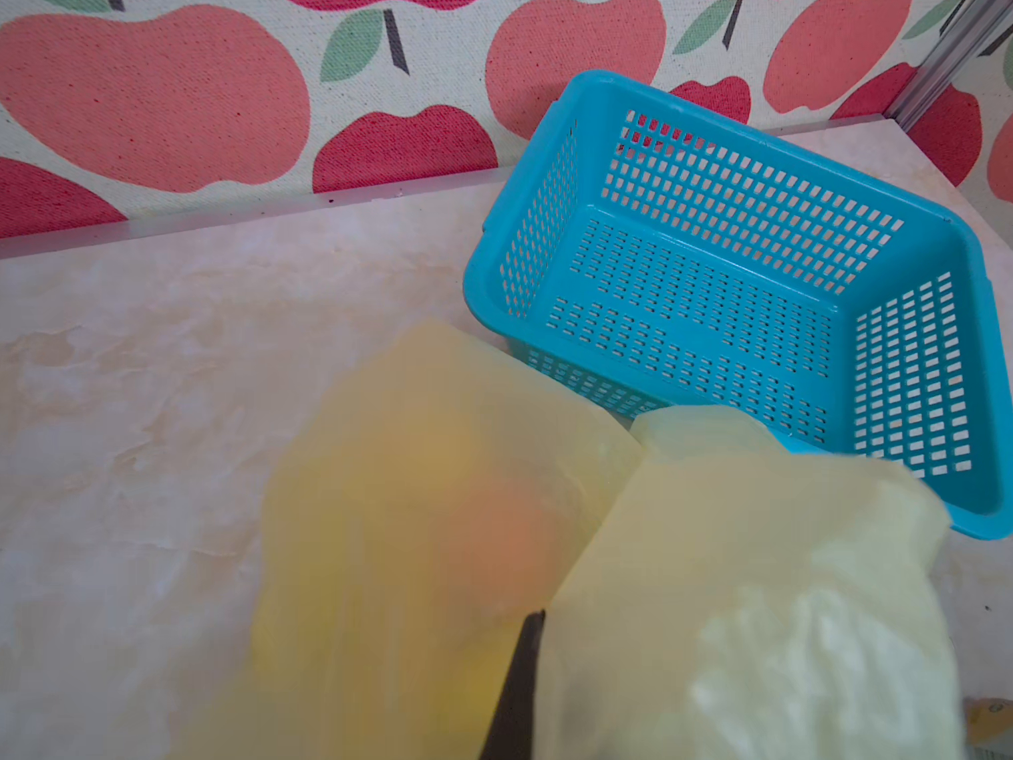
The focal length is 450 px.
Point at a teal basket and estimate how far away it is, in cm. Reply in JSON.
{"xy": [691, 265], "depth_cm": 44.1}
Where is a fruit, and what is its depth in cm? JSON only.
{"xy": [170, 101], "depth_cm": 33.5}
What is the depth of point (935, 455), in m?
0.308
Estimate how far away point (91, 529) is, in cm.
27.4
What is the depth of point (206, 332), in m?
0.339
